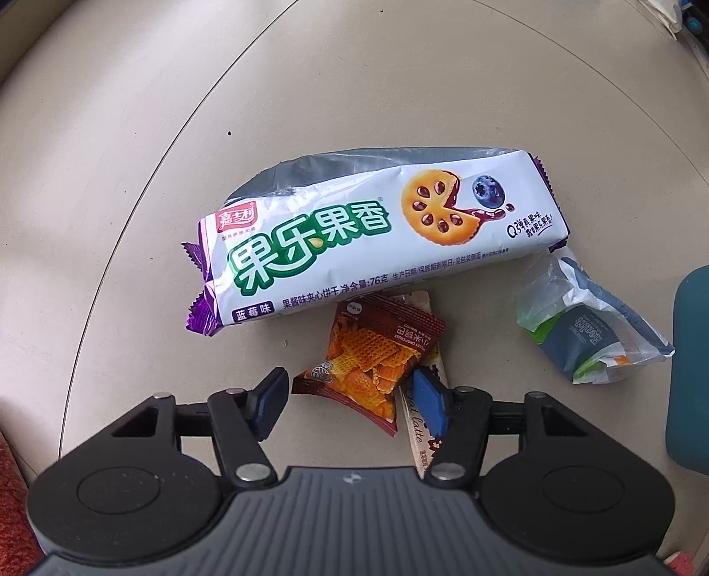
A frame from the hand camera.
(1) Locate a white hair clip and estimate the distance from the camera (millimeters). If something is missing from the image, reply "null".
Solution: null
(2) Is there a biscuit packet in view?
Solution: Yes
